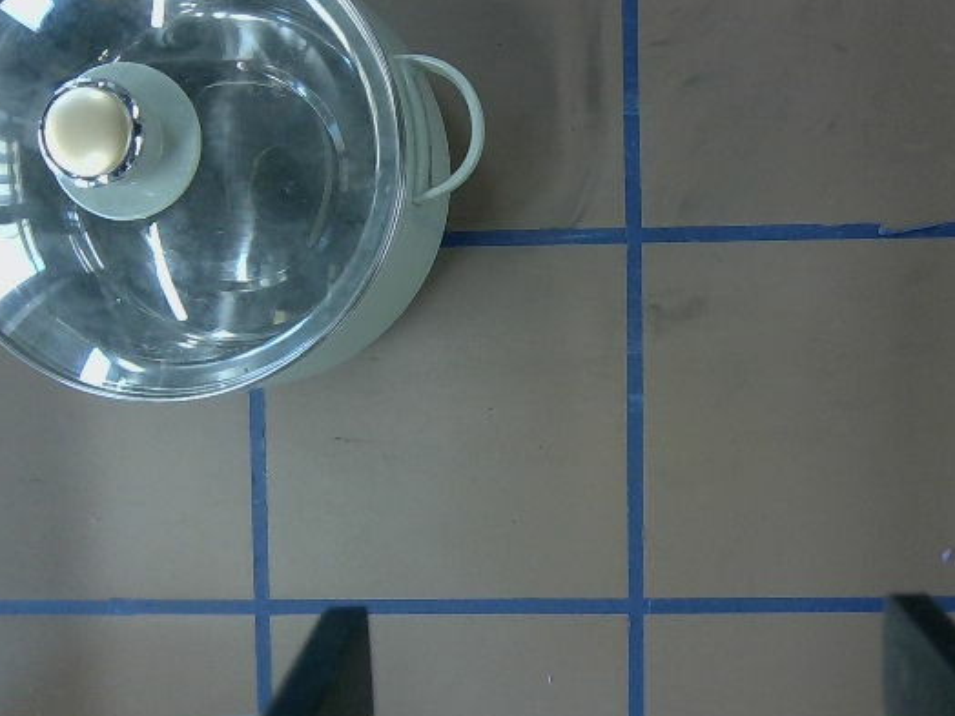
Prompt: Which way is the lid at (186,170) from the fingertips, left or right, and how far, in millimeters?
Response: Left 176 mm.

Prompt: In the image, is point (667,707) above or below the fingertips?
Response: Below.

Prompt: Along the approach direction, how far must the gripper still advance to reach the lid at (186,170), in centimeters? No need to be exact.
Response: 22 cm.

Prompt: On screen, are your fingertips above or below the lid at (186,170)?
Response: Below.

